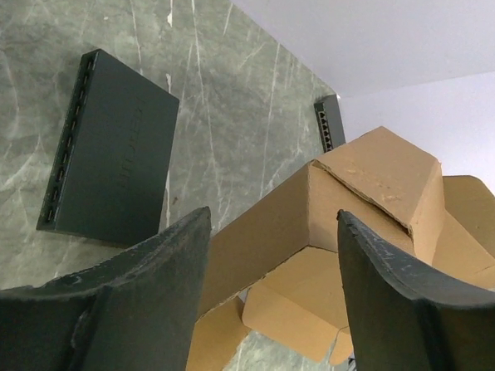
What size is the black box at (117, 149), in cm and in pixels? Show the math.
Real span: about 15.6 cm
Endpoints: (94, 238), (138, 74)
Span in the image = sqrt((138 - 94)^2 + (238 - 74)^2) = 170 px
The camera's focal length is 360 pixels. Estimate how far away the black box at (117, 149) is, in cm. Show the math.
Distance from the camera = focal length * real span / span in the image = 360 * 15.6 / 170 = 33.0 cm
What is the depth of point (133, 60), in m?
0.371
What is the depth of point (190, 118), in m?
0.443
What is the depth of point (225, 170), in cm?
49.7
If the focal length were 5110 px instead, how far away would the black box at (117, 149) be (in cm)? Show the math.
Distance from the camera = focal length * real span / span in the image = 5110 * 15.6 / 170 = 468.9 cm
